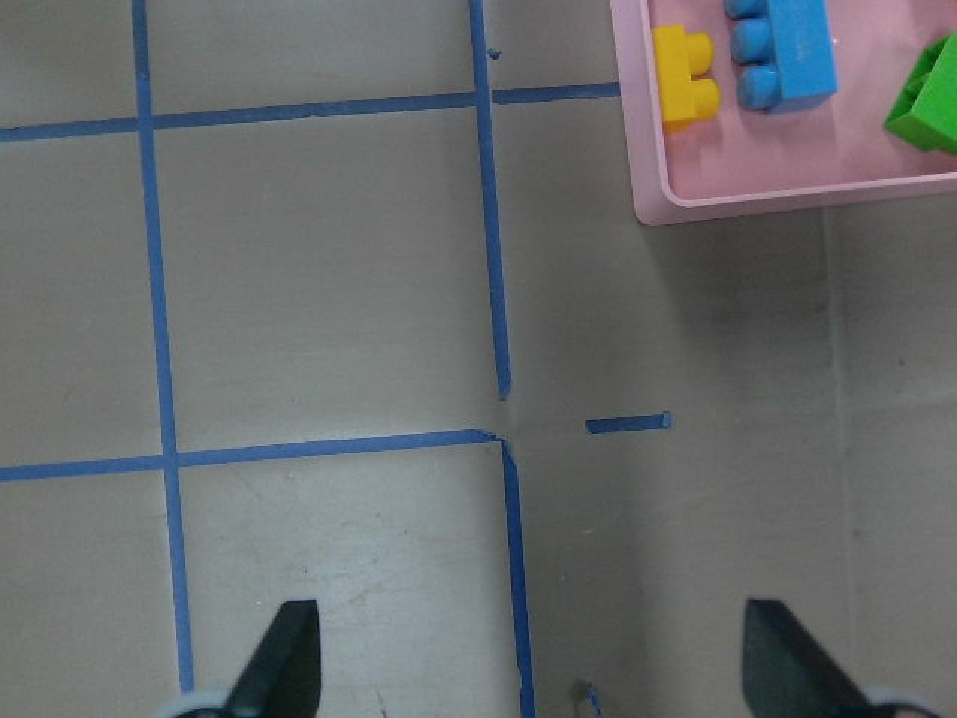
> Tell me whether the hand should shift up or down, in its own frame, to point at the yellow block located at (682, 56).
up
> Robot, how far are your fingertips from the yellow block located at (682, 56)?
41.5 cm
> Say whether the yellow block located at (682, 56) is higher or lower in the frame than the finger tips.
higher
